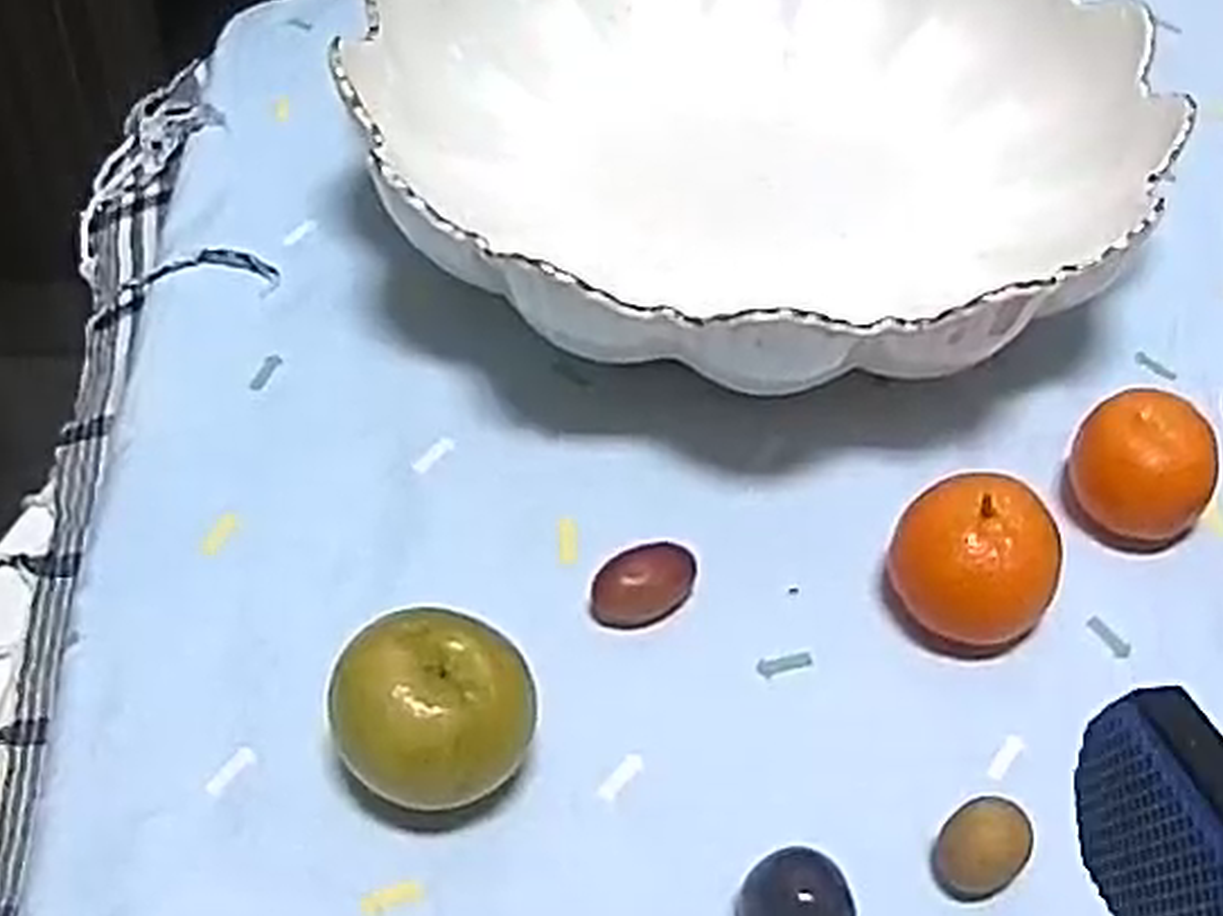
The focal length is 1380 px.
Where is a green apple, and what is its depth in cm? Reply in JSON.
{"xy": [429, 698], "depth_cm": 29.6}
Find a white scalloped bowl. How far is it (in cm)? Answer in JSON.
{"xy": [743, 127], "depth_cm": 50.8}
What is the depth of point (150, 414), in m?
0.41
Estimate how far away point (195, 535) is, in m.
0.38
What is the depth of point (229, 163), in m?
0.51
